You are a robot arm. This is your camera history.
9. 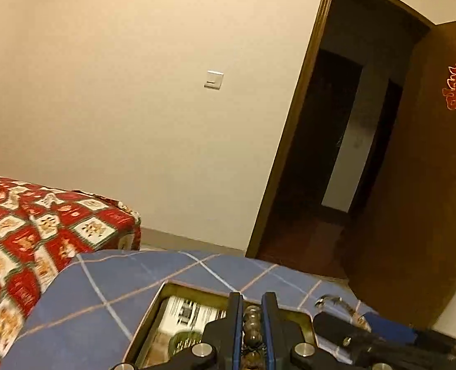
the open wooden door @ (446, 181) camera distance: 0.9 m
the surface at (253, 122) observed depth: 1.4 m
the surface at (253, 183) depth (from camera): 1.4 m
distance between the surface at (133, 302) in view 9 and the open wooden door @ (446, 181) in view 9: 1.4 m
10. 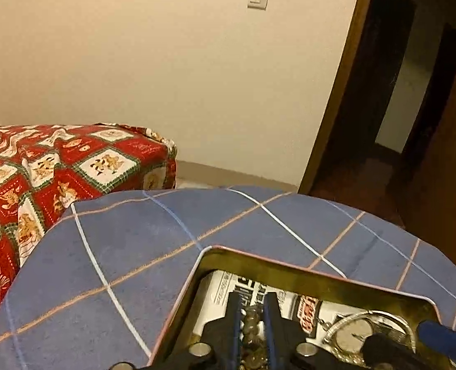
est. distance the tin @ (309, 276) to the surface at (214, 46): 1.2 m
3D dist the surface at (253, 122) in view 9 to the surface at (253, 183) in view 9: 0.4 m
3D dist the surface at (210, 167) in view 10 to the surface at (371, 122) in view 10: 2.2 m
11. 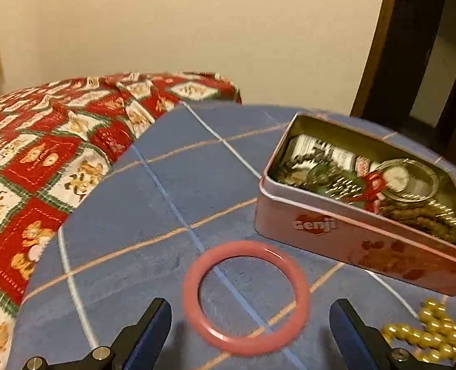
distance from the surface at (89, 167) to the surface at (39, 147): 0.1 m
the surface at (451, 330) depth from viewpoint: 0.1 m
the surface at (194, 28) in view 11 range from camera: 1.2 m
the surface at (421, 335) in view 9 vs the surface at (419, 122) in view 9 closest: the surface at (421, 335) in view 9
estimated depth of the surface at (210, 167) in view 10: 1.4 m
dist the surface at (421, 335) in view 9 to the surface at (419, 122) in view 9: 1.6 m
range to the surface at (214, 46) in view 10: 1.1 m
